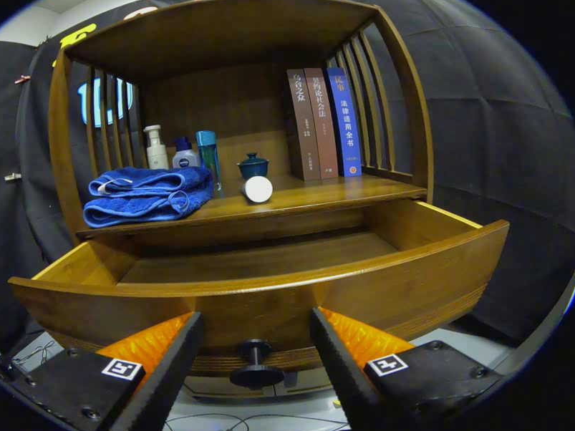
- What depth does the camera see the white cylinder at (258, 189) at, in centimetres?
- 32.3 cm.
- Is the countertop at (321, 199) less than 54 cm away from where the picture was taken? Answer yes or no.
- Yes.
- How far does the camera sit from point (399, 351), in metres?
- 0.079 m.
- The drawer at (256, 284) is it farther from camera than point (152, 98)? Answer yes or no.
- No.
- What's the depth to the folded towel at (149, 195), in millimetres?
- 268 mm.
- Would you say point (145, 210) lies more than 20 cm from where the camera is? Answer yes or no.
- Yes.
